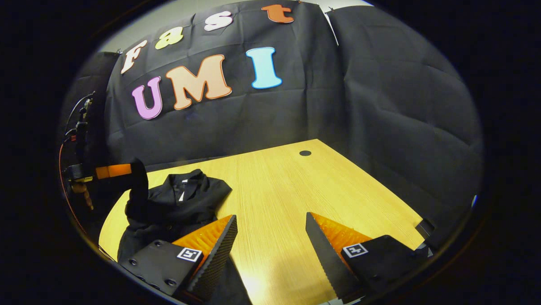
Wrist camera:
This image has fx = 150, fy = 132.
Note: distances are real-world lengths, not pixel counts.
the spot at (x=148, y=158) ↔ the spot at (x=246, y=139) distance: 742 millimeters
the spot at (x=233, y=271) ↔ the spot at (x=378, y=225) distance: 329 millimeters
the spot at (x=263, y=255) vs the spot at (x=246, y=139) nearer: the spot at (x=263, y=255)
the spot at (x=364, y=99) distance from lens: 647 millimeters
